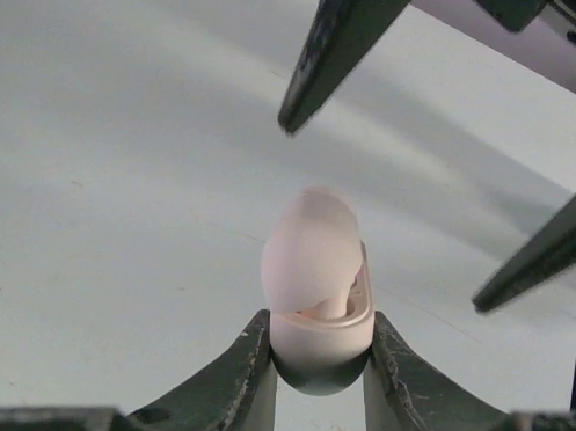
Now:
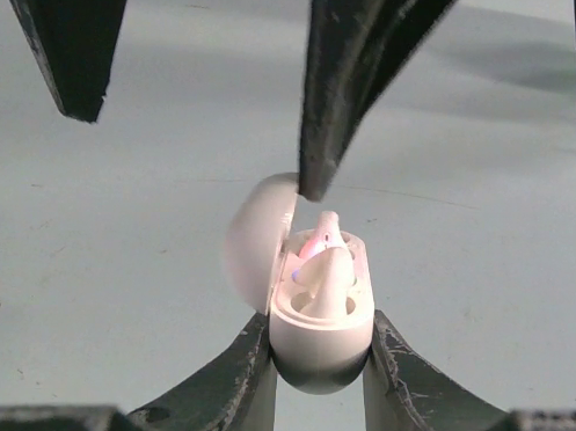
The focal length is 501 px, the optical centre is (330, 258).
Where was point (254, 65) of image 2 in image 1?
[314, 143]
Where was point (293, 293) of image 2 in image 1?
moved
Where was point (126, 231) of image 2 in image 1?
[151, 257]
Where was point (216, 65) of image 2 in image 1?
[280, 131]
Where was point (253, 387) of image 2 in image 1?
on the gripper
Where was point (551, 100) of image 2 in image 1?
hidden
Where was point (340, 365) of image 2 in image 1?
moved
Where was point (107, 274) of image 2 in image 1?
[119, 293]
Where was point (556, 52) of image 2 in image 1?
hidden
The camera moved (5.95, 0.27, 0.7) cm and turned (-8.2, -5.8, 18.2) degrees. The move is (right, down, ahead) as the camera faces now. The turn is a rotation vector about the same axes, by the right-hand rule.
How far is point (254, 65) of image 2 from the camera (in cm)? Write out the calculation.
Same point in image 1: (314, 143)
Lens distortion: small
With the camera's turn undone = (314, 143) rotated by (8.2, 5.8, -18.2) degrees = (316, 69)
Shift in x = 316 - 254 = 62 px
Pixels from centre = 316 - 330 = -14 px
Depth = (focal length * move right - pixels from centre * move ahead) / shift = (501 * 5.95 - (-14) * 0.7) / 62 = (2980.95 - (-9.8)) / 62 = 2990.75 / 62 = 48.2 cm
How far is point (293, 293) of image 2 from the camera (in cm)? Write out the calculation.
Same point in image 1: it moved, so can't triangulate
Estimated depth ≈ 10.9 cm
